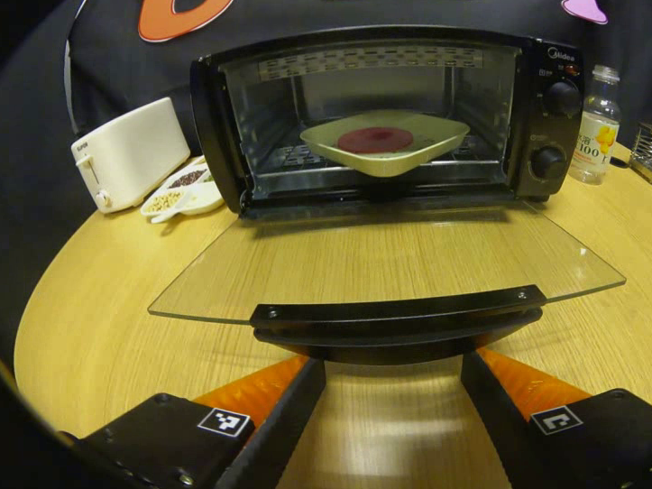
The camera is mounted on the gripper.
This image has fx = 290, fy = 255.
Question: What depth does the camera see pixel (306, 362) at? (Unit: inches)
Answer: 5.4 inches

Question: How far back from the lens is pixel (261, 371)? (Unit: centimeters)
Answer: 12.8 centimeters

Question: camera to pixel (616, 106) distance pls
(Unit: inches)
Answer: 6.6 inches

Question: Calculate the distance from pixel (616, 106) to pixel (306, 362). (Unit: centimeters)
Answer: 43.6 centimeters

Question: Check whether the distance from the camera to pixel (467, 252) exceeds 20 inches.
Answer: No

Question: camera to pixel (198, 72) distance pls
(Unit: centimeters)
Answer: 17.6 centimeters

